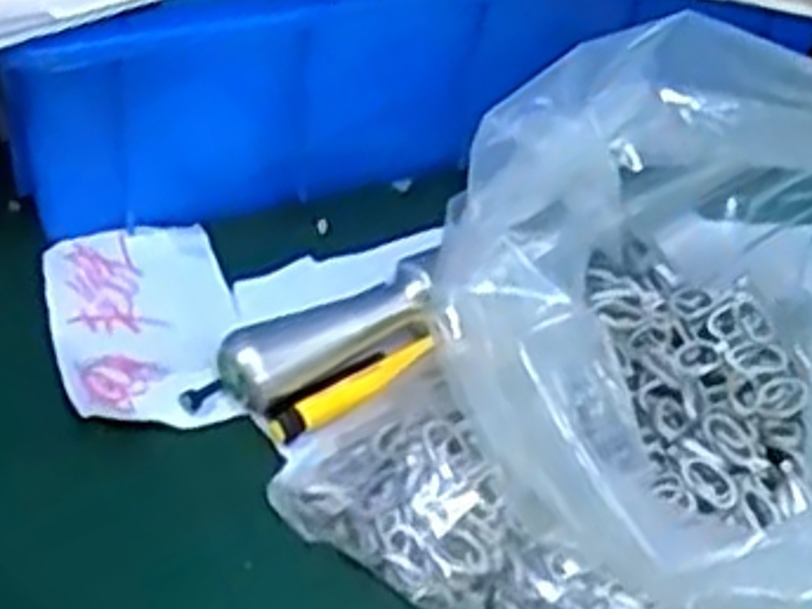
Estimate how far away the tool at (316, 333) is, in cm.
38.3
